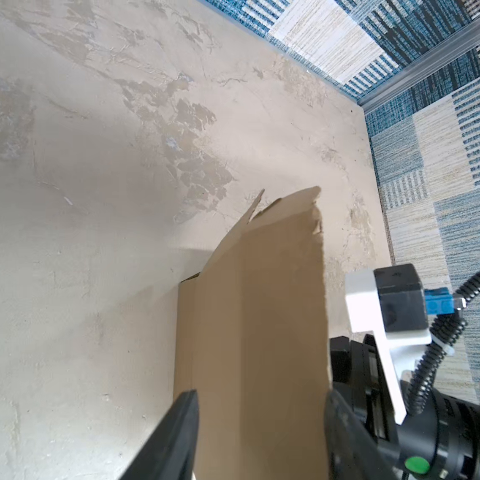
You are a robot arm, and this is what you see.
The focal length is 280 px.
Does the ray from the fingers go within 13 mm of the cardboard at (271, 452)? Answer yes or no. no
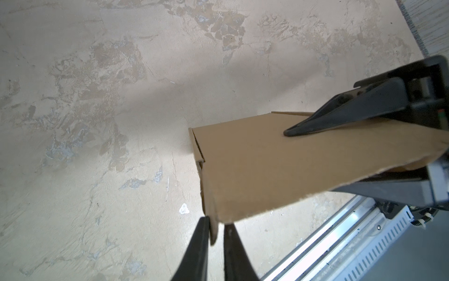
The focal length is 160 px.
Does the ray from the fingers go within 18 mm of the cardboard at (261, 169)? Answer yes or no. no
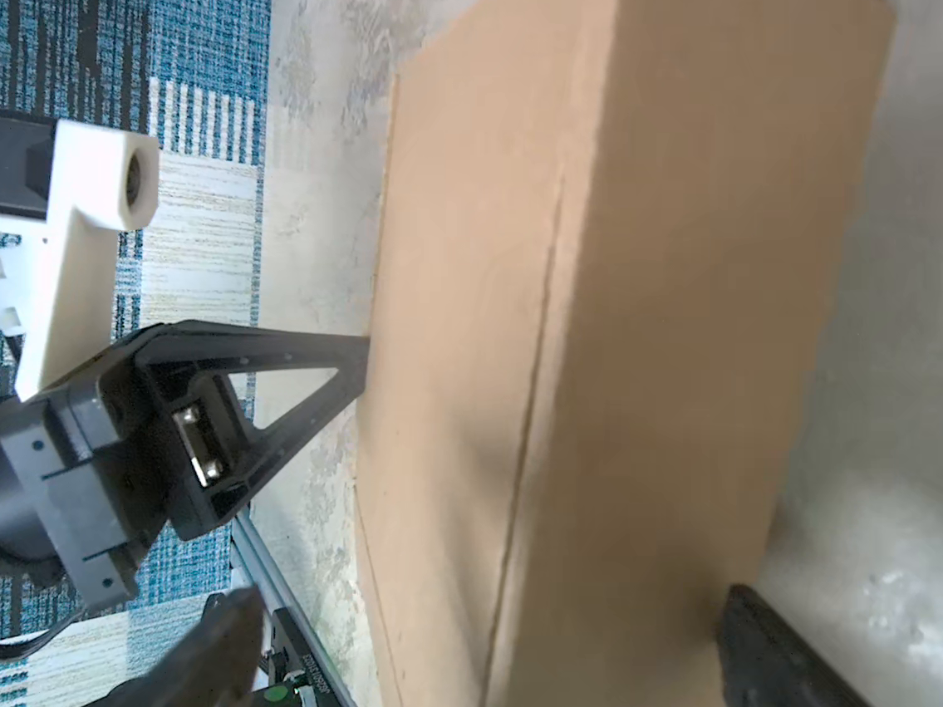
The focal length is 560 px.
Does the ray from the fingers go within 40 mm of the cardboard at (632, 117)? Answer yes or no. no
